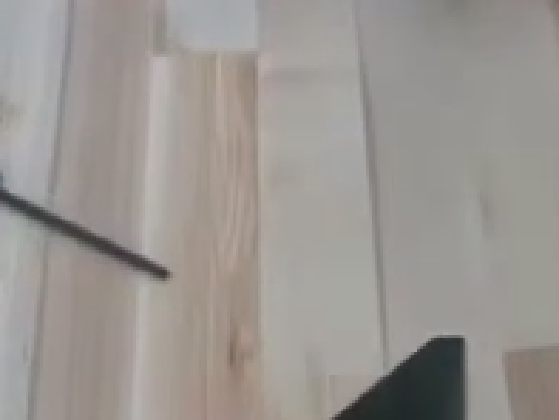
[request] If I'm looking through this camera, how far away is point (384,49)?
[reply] 41.1 centimeters.
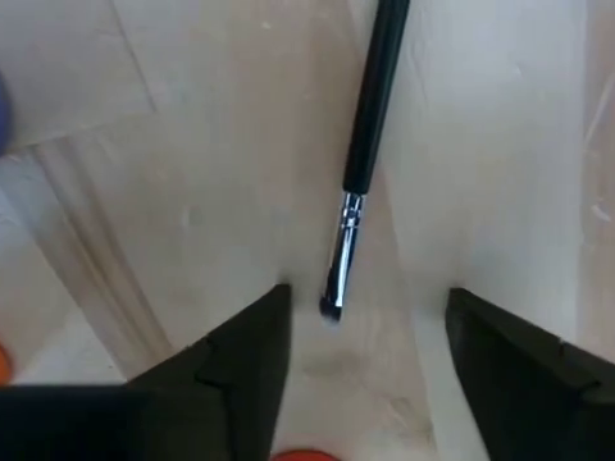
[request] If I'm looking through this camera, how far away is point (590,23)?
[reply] 7.3 centimeters.
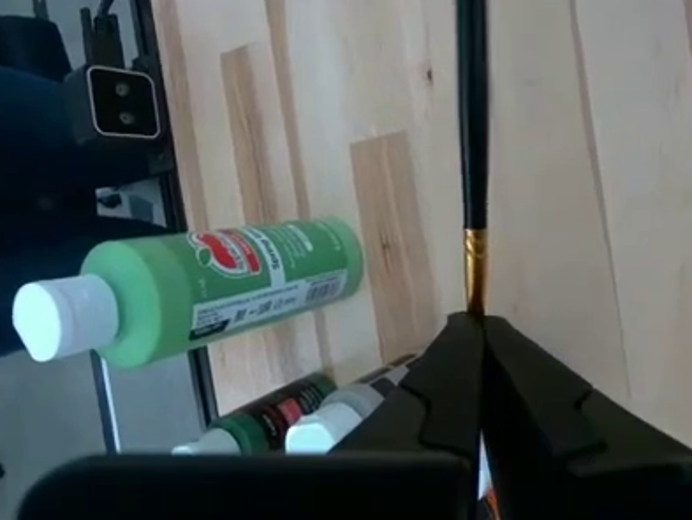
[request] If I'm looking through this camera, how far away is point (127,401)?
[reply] 193.6 centimeters.
